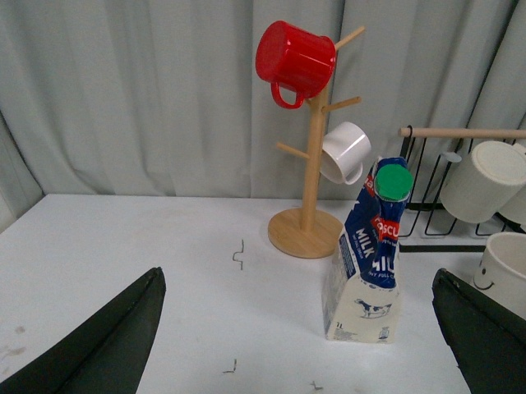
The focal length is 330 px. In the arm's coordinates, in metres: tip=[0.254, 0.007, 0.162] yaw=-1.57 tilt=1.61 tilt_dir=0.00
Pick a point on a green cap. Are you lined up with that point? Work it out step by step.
Green cap: pixel (393, 182)
Going straight down, the gripper lands: below the image
Gap right in the image ≈ 0.104 m
Gap up in the image ≈ 0.171 m
Image right, in the arm's axes = (cos(yaw), sin(yaw)) = (cos(-1.57), sin(-1.57)) = (0.001, -1.000)
Image up, in the arm's axes = (-sin(yaw), cos(yaw)) = (1.000, 0.001)
Move = gap right × image right + gap up × image up = 0.104 × (0.001, -1.000) + 0.171 × (1.000, 0.001) = (0.171, -0.104) m
Goal = tip + move = (0.254, 0.007) + (0.171, -0.104) = (0.425, -0.097) m
Length of the move = √(0.171² + (-0.104)²) = 0.200 m
Lined up (within 0.02 m)? 0.200 ≥ 0.02, so no
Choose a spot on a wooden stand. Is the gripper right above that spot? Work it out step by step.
Wooden stand: pixel (304, 231)
Going straight down, the gripper lands: below the image
Gap right in the image ≈ 0.068 m
Gap up in the image ≈ 0.363 m
Image right, in the arm's axes = (cos(yaw), sin(yaw)) = (cos(-1.57), sin(-1.57)) = (0.001, -1.000)
Image up, in the arm's axes = (-sin(yaw), cos(yaw)) = (1.000, 0.001)
Move = gap right × image right + gap up × image up = 0.068 × (0.001, -1.000) + 0.363 × (1.000, 0.001) = (0.363, -0.068) m
Goal = tip + move = (0.254, 0.007) + (0.363, -0.068) = (0.617, -0.061) m
Length of the move = √(0.363² + (-0.068)²) = 0.369 m
Lined up (within 0.02 m)? 0.369 ≥ 0.02, so no
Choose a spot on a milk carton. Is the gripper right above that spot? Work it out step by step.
Milk carton: pixel (360, 297)
Going straight down, the gripper lands: below the image
Gap right in the image ≈ 0.092 m
Gap up in the image ≈ 0.156 m
Image right, in the arm's axes = (cos(yaw), sin(yaw)) = (cos(-1.57), sin(-1.57)) = (0.001, -1.000)
Image up, in the arm's axes = (-sin(yaw), cos(yaw)) = (1.000, 0.001)
Move = gap right × image right + gap up × image up = 0.092 × (0.001, -1.000) + 0.156 × (1.000, 0.001) = (0.156, -0.092) m
Goal = tip + move = (0.254, 0.007) + (0.156, -0.092) = (0.410, -0.085) m
Length of the move = √(0.156² + (-0.092)²) = 0.181 m
Lined up (within 0.02 m)? 0.181 ≥ 0.02, so no
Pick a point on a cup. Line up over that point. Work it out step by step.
Cup: pixel (294, 57)
Going straight down, the gripper lands: below the image
Gap right in the image ≈ 0.025 m
Gap up in the image ≈ 0.301 m
Image right, in the arm's axes = (cos(yaw), sin(yaw)) = (cos(-1.57), sin(-1.57)) = (0.001, -1.000)
Image up, in the arm's axes = (-sin(yaw), cos(yaw)) = (1.000, 0.001)
Move = gap right × image right + gap up × image up = 0.025 × (0.001, -1.000) + 0.301 × (1.000, 0.001) = (0.301, -0.025) m
Goal = tip + move = (0.254, 0.007) + (0.301, -0.025) = (0.555, -0.018) m
Length of the move = √(0.301² + (-0.025)²) = 0.302 m
Lined up before moving (within 0.02 m)? 0.302 ≥ 0.02, so no
